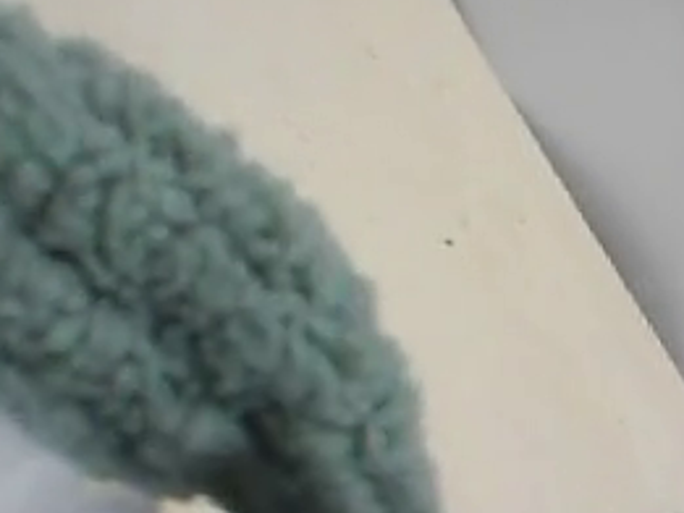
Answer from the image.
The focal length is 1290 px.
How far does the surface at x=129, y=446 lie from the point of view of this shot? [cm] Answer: 10.4 centimeters
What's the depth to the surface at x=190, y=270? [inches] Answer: 4.0 inches
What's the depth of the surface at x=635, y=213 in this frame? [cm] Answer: 45.7 centimeters
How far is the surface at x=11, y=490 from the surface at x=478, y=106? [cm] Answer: 36.4 centimeters
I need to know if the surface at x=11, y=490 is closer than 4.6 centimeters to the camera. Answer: No
